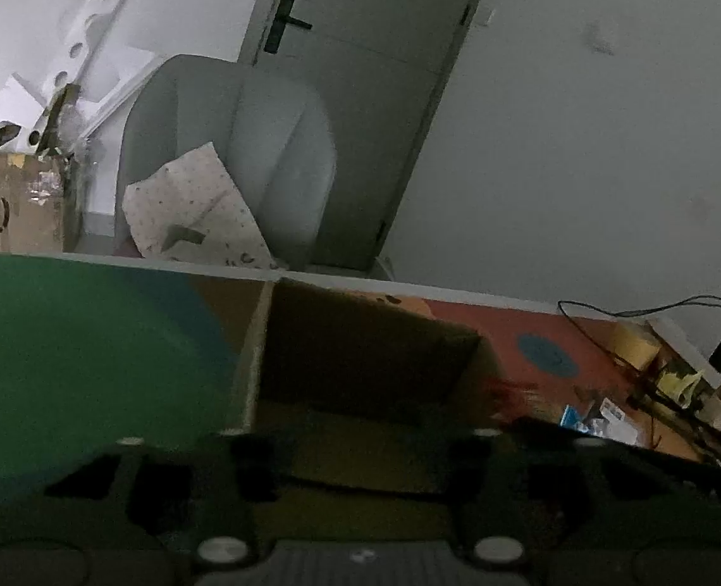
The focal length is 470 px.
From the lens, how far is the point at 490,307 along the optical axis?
62.1 cm

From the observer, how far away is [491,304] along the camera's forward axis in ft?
2.08

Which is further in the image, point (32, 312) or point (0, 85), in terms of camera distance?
point (0, 85)

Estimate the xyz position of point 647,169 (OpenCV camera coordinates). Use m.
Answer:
(0.721, -0.311, 0.999)

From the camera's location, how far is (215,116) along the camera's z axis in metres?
0.93

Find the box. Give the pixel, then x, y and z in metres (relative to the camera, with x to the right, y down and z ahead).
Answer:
(367, 358), at (0.004, 0.044, 0.319)

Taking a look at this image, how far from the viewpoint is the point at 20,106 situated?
45.03 inches

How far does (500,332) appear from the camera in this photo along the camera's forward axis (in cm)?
56.6

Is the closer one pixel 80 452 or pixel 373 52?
pixel 80 452

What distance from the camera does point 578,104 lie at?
3.991 feet

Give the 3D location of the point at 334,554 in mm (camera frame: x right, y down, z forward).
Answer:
(-4, 36, 58)

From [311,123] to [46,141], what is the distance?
1.00 metres

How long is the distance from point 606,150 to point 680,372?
2.276ft

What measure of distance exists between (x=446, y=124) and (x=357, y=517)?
1.82 metres

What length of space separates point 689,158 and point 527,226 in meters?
0.58

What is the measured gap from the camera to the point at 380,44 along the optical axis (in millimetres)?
1717

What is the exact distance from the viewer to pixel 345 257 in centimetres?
222.5

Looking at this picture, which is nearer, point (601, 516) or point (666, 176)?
point (601, 516)
